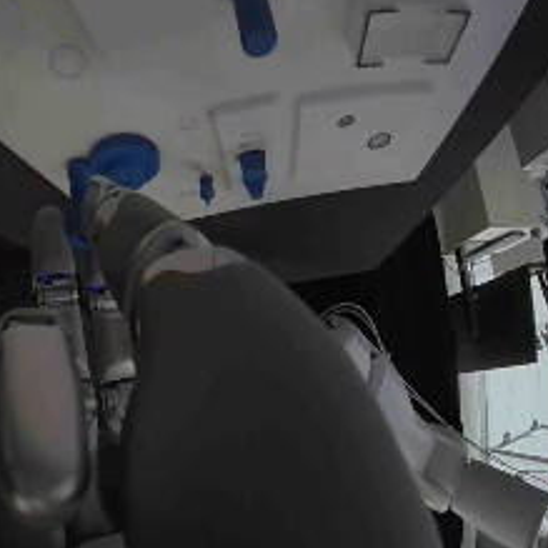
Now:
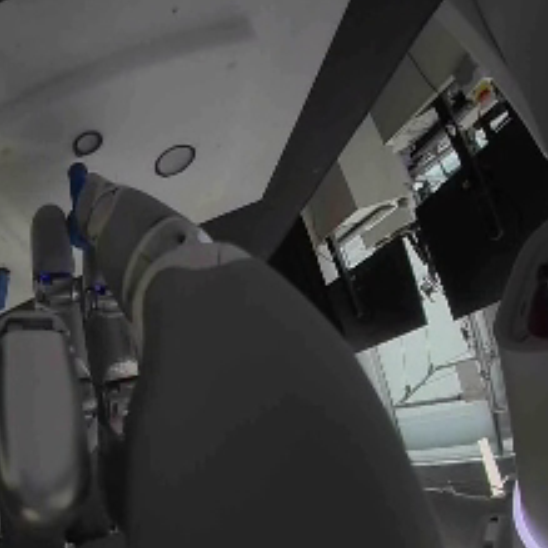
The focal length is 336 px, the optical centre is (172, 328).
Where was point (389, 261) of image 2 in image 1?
[511, 289]
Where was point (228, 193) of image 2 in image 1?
[398, 166]
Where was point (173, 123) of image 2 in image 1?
[386, 109]
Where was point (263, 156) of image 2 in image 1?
[424, 147]
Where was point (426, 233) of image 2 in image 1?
out of view
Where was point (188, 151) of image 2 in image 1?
[387, 132]
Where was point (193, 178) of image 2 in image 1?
[383, 149]
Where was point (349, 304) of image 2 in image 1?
[466, 320]
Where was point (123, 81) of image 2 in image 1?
[374, 91]
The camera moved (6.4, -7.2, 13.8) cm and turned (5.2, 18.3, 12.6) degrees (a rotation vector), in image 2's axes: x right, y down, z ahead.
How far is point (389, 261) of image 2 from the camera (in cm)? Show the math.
Match in image 1: (511, 289)
Lens distortion: too large to triangulate
Estimated depth ≈ 139.5 cm
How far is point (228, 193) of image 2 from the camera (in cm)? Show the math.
Match in image 1: (398, 166)
Lens distortion: too large to triangulate
Estimated depth ≈ 24.3 cm
